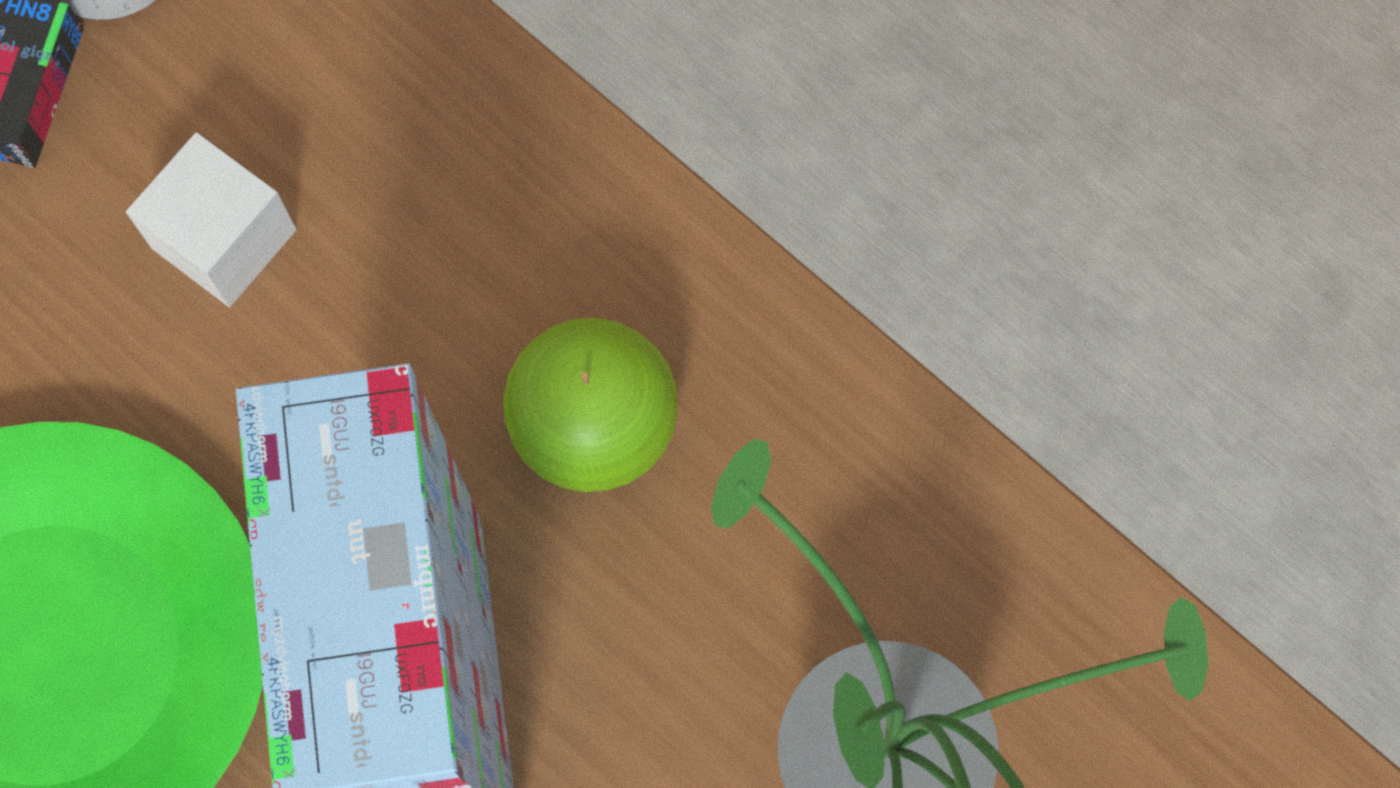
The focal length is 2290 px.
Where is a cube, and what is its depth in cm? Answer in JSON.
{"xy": [212, 219], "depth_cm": 103.5}
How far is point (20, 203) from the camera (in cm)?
109.1
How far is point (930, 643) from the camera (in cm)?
102.5
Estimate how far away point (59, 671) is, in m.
1.022
